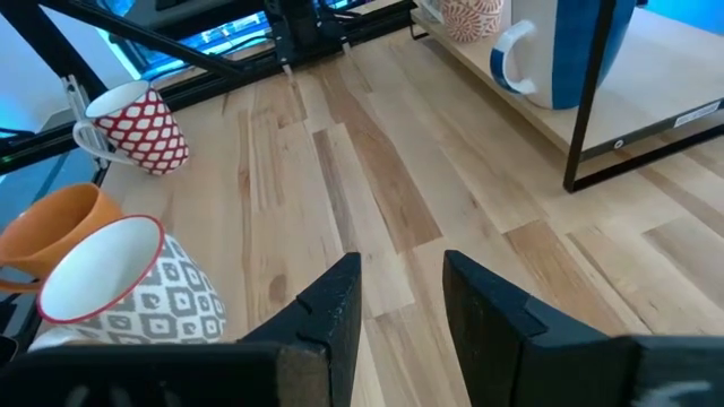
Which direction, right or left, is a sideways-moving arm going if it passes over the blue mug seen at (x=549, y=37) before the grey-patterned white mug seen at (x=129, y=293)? left
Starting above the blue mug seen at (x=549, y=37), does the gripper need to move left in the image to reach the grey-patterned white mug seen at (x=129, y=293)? yes
